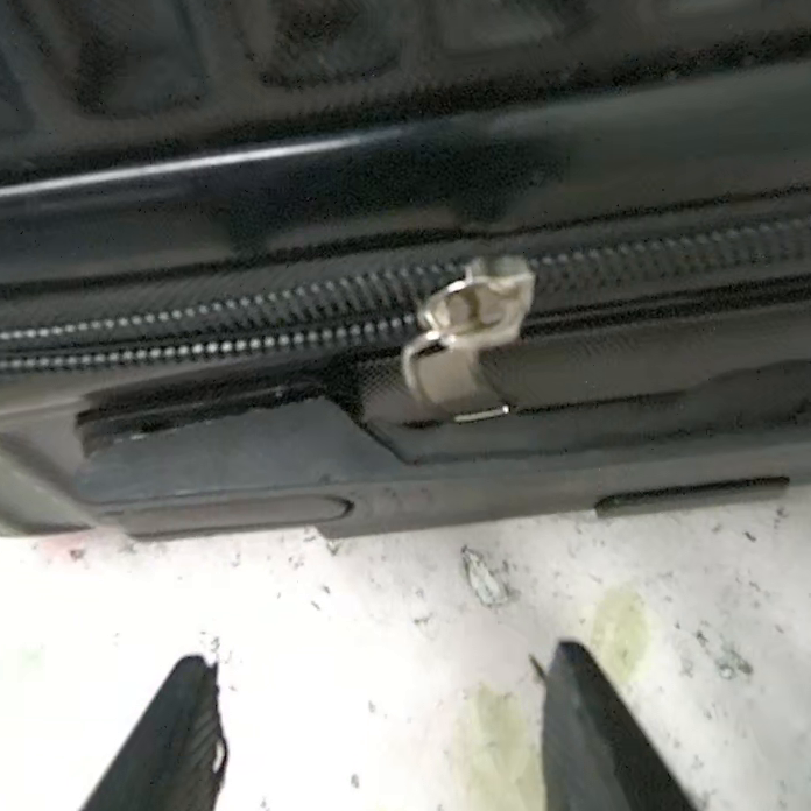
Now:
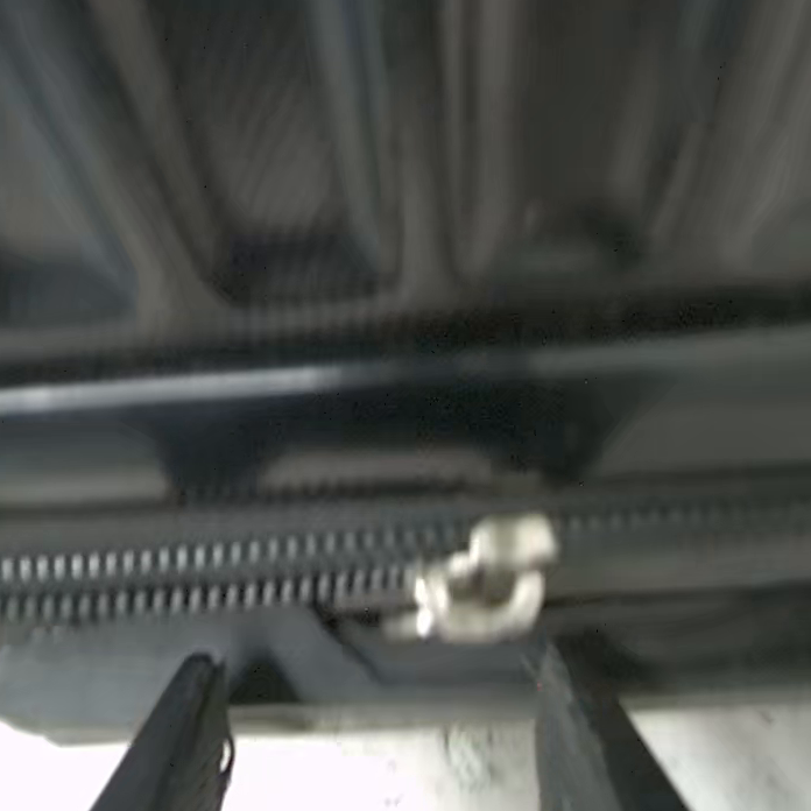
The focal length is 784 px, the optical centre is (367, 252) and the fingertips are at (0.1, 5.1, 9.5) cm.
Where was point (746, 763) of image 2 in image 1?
[725, 565]
